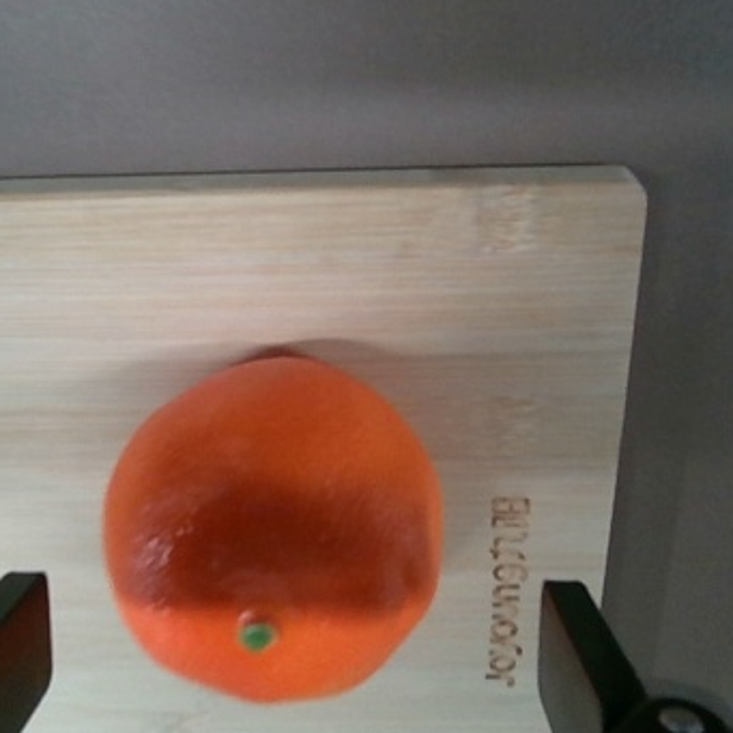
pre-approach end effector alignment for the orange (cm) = 0 left, 2 up
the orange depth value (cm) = 16
